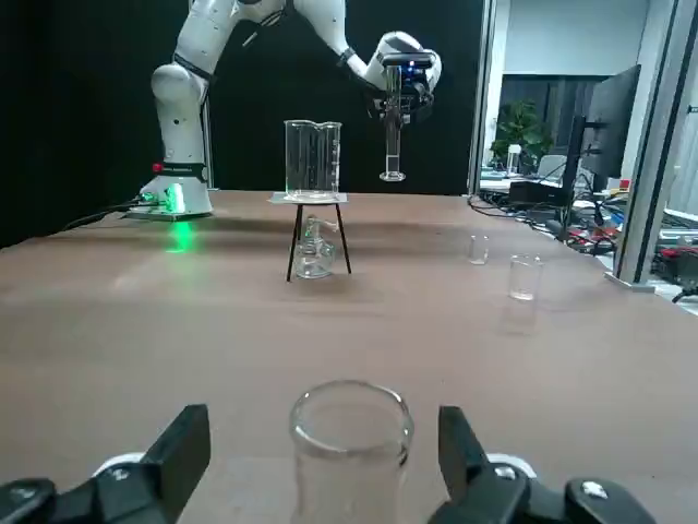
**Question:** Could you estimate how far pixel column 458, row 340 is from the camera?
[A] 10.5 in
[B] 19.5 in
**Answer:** [B]

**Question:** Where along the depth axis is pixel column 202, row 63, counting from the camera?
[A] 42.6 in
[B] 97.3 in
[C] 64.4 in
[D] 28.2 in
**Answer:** [A]

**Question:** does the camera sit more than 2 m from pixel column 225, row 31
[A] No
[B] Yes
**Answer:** [A]

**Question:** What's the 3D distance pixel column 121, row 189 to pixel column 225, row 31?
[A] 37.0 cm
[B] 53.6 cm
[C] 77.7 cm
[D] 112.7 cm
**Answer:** [B]

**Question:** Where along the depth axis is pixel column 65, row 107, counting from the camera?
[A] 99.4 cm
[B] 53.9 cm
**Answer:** [A]

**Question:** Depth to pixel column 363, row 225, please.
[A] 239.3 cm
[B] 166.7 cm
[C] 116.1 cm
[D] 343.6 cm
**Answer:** [C]

